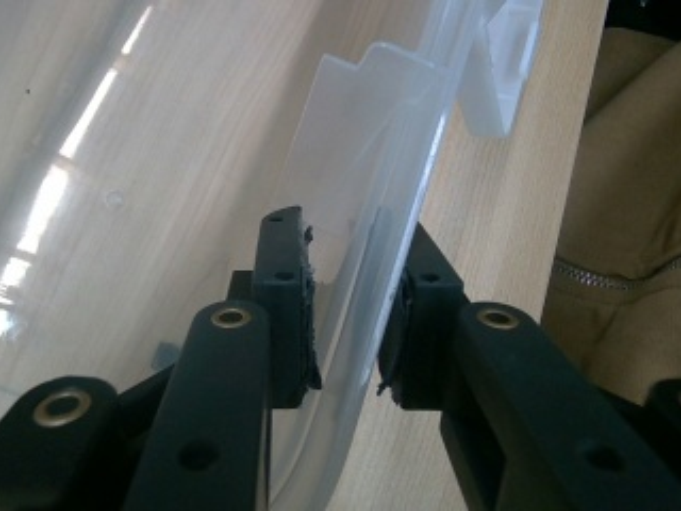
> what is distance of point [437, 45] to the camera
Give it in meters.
0.086 m
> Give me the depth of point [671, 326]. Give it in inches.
6.7 in
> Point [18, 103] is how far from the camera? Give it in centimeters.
15.9 cm
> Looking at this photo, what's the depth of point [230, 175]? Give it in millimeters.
173 mm
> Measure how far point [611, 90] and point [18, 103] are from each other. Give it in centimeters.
30.6 cm
